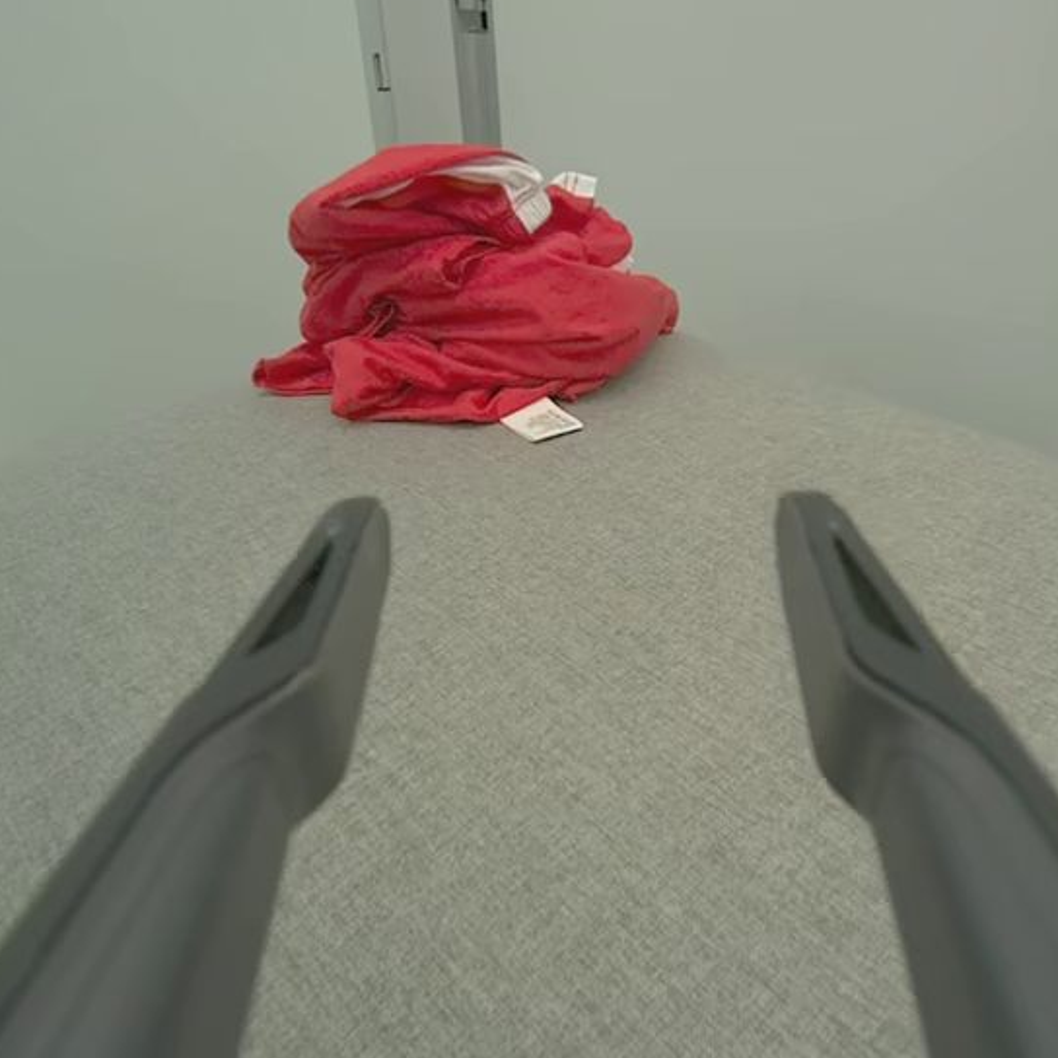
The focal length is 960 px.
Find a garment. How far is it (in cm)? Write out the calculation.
Position in the image: (481, 302)
Edge pixels: (462, 421), (469, 147)
Size in the image = sqrt((469 - 462)^2 + (421 - 147)^2) = 274 px
Real size: about 12.4 cm
Depth = focal length * real size / size in the image = 960 * 12.4 / 274 = 43.4 cm
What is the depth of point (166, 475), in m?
0.428
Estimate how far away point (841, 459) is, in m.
0.396
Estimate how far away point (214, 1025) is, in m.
0.065
